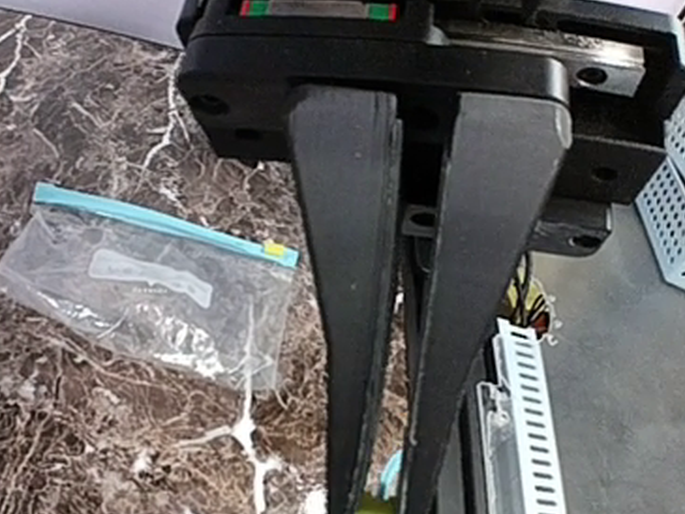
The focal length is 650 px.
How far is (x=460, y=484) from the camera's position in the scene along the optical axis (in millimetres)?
407

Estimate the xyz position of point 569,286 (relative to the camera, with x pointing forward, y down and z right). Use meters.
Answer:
(0.604, 0.026, 0.222)

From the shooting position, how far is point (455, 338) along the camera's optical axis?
0.340 feet

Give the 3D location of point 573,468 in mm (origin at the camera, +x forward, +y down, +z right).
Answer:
(450, 156, 178)

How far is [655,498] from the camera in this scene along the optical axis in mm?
461

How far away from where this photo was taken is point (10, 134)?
0.470 m

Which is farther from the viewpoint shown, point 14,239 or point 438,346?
point 14,239

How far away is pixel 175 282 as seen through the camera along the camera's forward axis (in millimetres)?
421

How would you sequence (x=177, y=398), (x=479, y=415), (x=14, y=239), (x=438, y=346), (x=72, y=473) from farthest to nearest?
1. (x=479, y=415)
2. (x=14, y=239)
3. (x=177, y=398)
4. (x=72, y=473)
5. (x=438, y=346)

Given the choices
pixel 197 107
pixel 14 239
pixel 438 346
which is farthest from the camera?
pixel 14 239

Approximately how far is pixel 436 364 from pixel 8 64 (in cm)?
57.3

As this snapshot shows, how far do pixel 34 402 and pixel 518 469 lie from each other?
1.069 ft

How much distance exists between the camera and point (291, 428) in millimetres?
389

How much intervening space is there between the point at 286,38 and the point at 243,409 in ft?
1.015

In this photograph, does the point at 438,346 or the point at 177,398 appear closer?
the point at 438,346

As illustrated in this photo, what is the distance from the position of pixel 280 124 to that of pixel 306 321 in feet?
1.098

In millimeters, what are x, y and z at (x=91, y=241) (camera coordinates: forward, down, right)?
(414, -13, -170)

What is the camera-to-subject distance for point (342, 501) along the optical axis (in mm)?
106

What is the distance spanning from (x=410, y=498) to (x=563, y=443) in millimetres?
404

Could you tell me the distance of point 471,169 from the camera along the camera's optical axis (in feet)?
0.338

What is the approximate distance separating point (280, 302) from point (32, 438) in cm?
19.7

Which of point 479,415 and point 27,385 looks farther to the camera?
point 479,415

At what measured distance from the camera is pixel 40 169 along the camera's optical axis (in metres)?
0.457
